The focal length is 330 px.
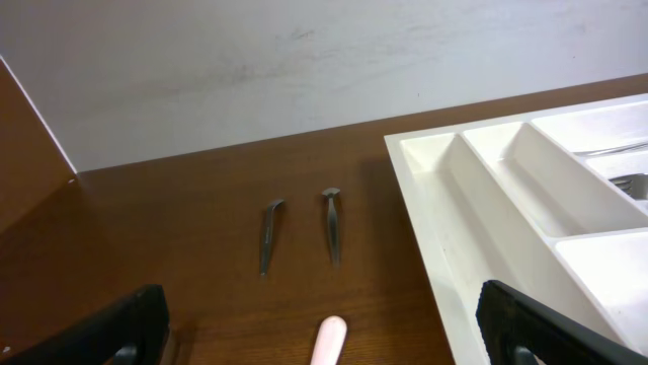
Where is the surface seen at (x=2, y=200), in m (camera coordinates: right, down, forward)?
(-0.515, 0.027, 0.520)

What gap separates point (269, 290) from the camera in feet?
1.031

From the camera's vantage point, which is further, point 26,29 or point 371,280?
point 26,29

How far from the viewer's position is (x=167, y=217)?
45.7 cm

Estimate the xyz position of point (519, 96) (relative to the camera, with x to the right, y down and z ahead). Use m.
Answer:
(0.345, -0.153, 0.578)

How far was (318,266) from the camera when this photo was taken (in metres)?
0.329

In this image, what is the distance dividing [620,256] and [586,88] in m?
0.445

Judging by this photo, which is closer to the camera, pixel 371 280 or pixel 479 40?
pixel 371 280

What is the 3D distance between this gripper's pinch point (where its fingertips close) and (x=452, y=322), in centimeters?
13.7

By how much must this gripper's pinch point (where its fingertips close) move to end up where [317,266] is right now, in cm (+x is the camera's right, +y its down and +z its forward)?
(-0.7, 4.9, 23.4)

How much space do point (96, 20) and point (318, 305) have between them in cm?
57.4

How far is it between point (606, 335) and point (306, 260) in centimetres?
23.7

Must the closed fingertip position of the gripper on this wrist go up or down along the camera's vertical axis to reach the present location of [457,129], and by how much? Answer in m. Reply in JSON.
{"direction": "up", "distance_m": 0.103}

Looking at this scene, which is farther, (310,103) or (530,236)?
(310,103)

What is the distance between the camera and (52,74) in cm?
57.2

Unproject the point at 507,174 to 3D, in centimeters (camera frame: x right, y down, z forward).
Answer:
(22.2, -1.0, 39.9)

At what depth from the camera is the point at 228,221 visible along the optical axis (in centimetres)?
42.2

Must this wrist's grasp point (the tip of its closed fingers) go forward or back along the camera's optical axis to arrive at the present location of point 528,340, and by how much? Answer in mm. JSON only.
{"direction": "back", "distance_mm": 22}

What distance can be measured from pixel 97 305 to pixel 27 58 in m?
0.491

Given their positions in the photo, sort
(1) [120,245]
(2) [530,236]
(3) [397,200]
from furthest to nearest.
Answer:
1. (1) [120,245]
2. (3) [397,200]
3. (2) [530,236]

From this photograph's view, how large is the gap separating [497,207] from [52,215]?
0.645 m

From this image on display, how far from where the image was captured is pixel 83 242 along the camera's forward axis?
0.442 m

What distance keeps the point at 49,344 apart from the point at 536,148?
0.443 meters

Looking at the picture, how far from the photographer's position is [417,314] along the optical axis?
265mm

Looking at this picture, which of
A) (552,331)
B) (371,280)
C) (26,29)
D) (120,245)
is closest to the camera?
(552,331)

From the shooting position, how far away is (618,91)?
52.4 centimetres

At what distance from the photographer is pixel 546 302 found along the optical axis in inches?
9.37
